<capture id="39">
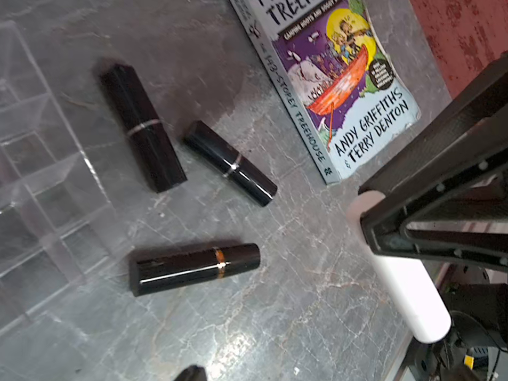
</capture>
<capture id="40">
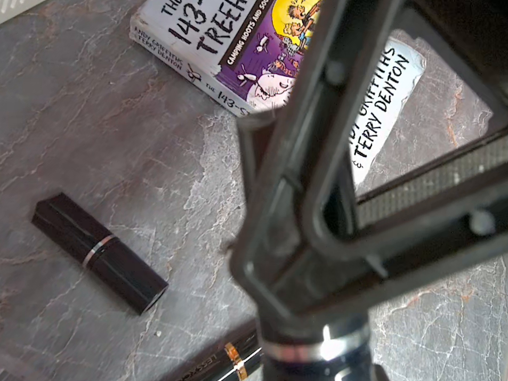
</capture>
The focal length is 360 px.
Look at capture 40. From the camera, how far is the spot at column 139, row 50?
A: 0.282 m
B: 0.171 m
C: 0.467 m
A
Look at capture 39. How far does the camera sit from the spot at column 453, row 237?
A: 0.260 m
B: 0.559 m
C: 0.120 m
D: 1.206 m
C
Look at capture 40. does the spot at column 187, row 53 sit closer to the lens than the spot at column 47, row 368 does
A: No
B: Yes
A
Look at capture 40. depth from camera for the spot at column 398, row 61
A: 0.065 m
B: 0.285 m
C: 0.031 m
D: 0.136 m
B
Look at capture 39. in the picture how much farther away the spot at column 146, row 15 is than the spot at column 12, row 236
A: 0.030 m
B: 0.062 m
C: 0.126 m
B
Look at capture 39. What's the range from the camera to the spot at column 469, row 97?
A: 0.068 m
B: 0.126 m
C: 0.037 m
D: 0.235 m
B
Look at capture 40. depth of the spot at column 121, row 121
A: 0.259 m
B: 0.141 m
A
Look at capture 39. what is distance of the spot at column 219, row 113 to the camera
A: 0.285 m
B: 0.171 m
A
